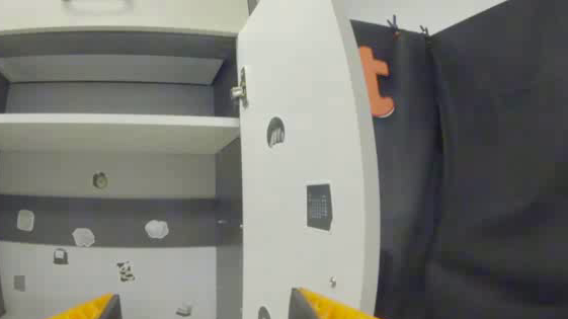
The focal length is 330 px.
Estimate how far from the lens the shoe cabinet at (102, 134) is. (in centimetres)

Depth: 45.1 centimetres.

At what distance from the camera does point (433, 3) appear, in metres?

Looks like 1.164 metres.

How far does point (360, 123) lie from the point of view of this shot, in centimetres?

It's about 22.3 centimetres away.

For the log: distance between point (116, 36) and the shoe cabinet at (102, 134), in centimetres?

Approximately 17.8 centimetres.

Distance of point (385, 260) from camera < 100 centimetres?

yep

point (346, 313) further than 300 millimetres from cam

nope

